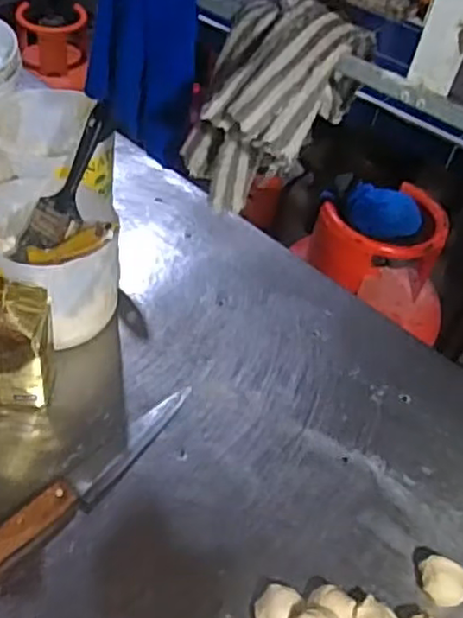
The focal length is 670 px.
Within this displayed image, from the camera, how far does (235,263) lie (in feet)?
3.029

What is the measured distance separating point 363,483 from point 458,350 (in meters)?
1.213

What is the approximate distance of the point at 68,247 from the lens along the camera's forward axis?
744 mm

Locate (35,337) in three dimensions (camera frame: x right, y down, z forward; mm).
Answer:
(-195, 28, 653)

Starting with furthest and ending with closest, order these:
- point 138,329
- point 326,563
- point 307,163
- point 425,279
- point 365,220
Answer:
1. point 307,163
2. point 425,279
3. point 365,220
4. point 138,329
5. point 326,563

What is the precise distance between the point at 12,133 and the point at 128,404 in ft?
1.391

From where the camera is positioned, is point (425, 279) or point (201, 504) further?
point (425, 279)

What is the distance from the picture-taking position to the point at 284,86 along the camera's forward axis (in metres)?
0.487

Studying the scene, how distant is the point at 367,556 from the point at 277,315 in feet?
1.059

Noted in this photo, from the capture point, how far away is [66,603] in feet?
1.990

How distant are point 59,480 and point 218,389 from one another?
0.213m

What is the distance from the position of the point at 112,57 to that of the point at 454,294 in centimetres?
136.9

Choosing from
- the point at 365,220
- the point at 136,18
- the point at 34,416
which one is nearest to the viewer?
the point at 136,18

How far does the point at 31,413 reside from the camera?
734mm

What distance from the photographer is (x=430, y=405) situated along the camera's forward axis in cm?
80.5

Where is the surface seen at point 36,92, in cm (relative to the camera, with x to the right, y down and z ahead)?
(-26.6, -29.5, 89.8)

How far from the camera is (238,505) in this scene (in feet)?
2.261

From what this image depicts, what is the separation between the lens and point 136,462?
703 mm

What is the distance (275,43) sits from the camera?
48.2 centimetres

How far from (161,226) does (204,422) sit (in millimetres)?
327

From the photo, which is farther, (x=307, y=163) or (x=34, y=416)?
(x=307, y=163)

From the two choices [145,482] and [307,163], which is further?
[307,163]

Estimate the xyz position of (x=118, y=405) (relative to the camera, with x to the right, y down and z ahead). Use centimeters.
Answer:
(-12.8, 11.0, 74.9)
